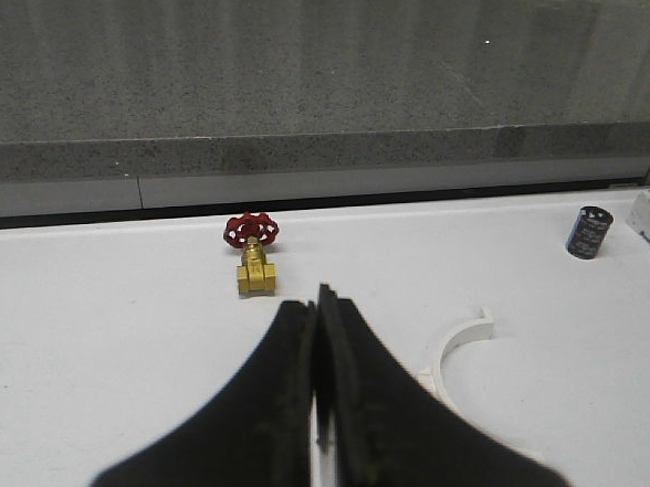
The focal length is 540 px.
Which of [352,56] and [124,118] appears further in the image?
[352,56]

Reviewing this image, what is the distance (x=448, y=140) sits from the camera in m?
0.54

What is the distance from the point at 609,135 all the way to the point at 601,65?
0.17m

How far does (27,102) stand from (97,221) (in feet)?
0.45

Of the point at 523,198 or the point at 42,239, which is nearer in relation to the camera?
the point at 42,239

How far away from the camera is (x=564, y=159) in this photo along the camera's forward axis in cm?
60.2

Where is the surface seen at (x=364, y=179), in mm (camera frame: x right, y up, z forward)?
(42, 69, 579)

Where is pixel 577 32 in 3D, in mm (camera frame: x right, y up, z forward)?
(366, 306, 782)

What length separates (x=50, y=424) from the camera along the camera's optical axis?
380mm

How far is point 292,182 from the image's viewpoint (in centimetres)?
56.6

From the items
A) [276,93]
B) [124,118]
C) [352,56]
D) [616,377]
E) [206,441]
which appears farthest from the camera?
[352,56]

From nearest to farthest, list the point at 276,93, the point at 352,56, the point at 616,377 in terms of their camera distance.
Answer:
the point at 616,377 → the point at 276,93 → the point at 352,56

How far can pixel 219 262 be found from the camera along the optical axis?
0.51 meters

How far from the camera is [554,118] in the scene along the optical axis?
561mm

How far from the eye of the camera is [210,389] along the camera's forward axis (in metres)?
0.41

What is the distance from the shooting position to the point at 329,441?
0.11 m

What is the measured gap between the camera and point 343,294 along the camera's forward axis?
49.1 centimetres

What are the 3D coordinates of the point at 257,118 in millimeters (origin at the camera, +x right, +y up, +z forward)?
(-68, 125, 536)

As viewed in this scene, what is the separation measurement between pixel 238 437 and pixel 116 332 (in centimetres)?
41.0

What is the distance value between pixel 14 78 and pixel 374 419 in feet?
2.11

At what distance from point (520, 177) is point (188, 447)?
23.82 inches

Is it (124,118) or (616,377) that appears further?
(124,118)

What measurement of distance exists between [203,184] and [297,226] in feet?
0.35
